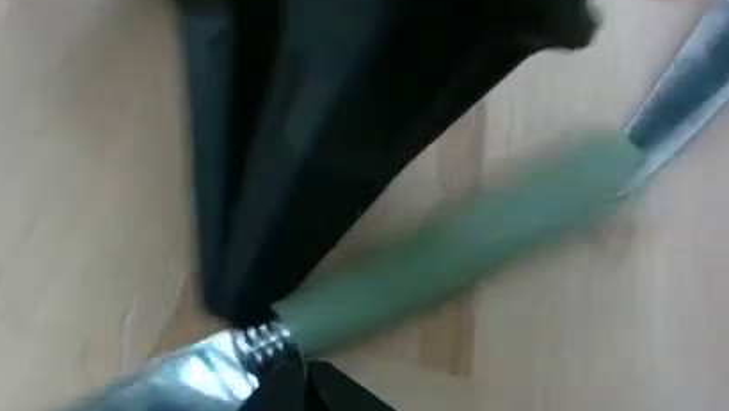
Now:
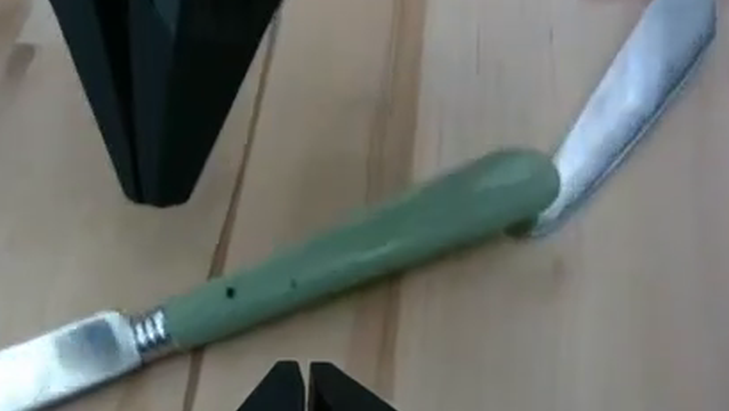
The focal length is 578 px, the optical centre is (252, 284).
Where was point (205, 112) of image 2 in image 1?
moved
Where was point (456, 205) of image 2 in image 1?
moved
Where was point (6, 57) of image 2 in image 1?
out of view
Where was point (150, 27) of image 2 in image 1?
moved
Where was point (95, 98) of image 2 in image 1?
moved
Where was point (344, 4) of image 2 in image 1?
out of view
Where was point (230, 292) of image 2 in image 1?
moved
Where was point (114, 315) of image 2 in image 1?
moved
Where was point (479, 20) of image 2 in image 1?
out of view
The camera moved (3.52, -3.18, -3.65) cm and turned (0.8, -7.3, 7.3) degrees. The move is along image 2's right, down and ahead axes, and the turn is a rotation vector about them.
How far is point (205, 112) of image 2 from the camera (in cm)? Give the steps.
Match in image 1: it moved, so can't triangulate
Depth by eye ≈ 11.4 cm
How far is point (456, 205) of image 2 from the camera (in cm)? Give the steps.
Match in image 1: it moved, so can't triangulate
Depth by eye ≈ 13.0 cm
